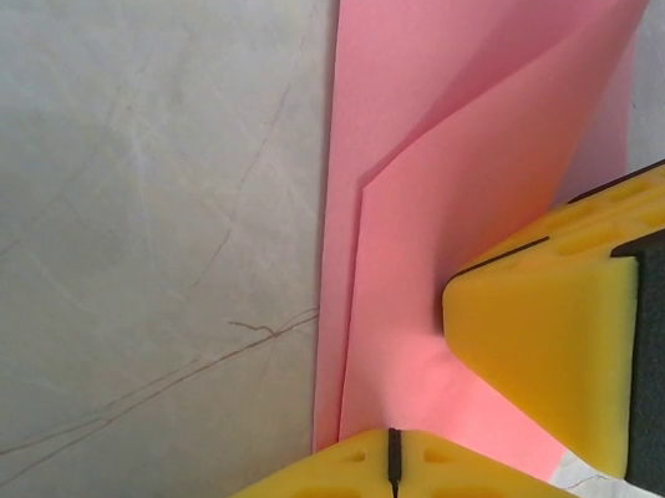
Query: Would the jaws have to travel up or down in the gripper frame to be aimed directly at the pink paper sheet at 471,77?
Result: up
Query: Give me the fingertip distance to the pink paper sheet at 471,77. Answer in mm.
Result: 76
